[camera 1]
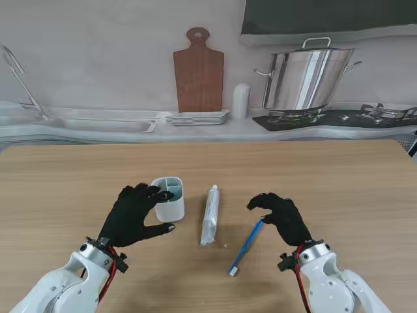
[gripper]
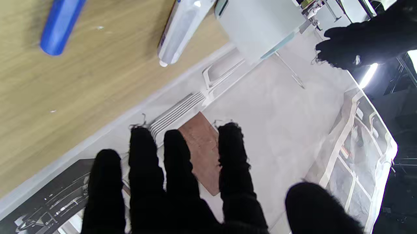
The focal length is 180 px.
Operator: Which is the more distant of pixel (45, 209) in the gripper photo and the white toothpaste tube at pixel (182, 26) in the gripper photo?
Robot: pixel (45, 209) in the gripper photo
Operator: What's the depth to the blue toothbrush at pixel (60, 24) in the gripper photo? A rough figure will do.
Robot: 117 millimeters
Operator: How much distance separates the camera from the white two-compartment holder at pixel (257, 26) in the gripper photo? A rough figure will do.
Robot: 259 millimeters
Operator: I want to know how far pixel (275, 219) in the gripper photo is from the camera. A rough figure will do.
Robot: 672 millimeters
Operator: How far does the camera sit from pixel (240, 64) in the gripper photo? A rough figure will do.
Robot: 694 millimeters
